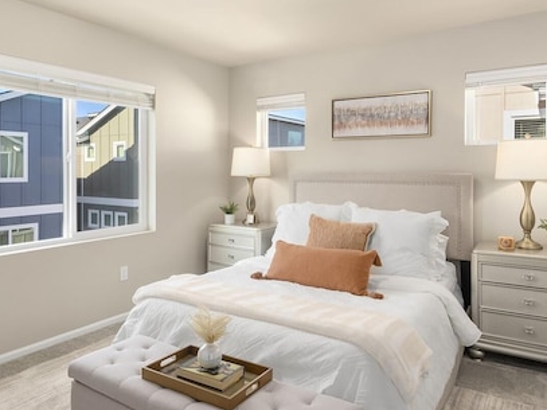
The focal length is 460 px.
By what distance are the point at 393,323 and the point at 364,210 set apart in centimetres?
139

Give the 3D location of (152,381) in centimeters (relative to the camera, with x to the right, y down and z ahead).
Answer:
(-50, 73, 186)

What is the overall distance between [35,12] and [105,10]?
47 centimetres

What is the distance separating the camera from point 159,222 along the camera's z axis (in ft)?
13.9

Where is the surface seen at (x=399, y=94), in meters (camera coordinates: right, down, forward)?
(1.07, -0.93, 4.01)

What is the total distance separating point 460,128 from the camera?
3768 mm

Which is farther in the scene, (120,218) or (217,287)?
(120,218)

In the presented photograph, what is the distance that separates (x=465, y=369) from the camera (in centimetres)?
309

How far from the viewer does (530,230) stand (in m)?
3.29

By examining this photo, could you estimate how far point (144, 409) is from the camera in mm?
1764

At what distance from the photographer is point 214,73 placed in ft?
15.8

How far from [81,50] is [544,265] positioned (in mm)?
3600

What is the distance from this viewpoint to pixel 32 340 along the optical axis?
325 centimetres

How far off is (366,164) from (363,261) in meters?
1.61

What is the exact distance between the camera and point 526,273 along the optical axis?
3.05 m

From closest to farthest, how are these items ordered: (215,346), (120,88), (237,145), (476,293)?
(215,346)
(476,293)
(120,88)
(237,145)

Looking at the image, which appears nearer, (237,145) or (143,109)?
(143,109)

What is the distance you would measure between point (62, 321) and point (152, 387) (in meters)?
2.00

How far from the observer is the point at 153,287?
8.92ft

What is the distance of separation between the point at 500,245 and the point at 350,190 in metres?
1.33

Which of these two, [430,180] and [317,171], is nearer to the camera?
[430,180]

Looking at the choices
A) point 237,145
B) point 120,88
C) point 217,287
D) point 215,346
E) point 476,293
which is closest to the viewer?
point 215,346

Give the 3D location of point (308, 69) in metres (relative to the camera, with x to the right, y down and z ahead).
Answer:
(0.33, -1.30, 4.51)
